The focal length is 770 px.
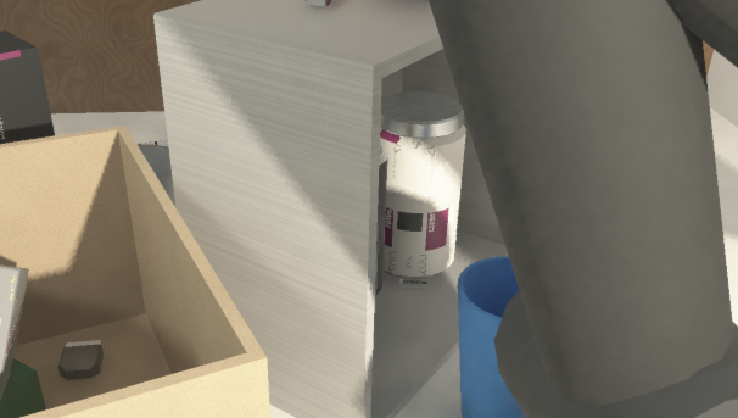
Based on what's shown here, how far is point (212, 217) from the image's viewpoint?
518 mm

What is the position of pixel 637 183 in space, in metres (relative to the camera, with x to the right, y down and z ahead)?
(0.089, -0.008, 0.259)

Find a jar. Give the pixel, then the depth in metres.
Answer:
[421,180], 0.649 metres

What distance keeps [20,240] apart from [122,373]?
0.125 meters

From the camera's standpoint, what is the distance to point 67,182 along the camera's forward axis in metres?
0.573

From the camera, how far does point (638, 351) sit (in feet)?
0.987

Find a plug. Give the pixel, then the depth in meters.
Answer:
(80, 360), 0.578 meters

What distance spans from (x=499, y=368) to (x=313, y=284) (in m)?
0.132

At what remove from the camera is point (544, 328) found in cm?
32.0

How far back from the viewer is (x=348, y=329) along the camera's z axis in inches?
19.09

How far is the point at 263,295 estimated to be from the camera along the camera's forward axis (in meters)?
0.520

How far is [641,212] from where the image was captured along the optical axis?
266 millimetres

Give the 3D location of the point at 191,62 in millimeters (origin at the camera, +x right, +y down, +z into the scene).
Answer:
(-107, -88, 471)

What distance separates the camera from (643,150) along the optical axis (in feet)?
0.828
